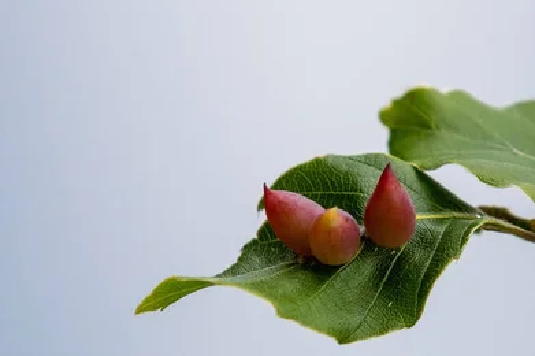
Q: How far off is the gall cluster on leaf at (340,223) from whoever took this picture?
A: 5.9 inches.
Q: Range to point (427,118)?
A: 7.5 inches.
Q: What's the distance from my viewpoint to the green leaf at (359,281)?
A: 6.1 inches.
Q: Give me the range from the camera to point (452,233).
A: 6.3 inches.
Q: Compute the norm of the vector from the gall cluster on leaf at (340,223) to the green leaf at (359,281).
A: 0.3 inches.
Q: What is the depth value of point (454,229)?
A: 6.4 inches.
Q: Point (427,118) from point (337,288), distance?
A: 1.7 inches.
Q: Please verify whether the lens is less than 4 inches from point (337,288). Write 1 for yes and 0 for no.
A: 0
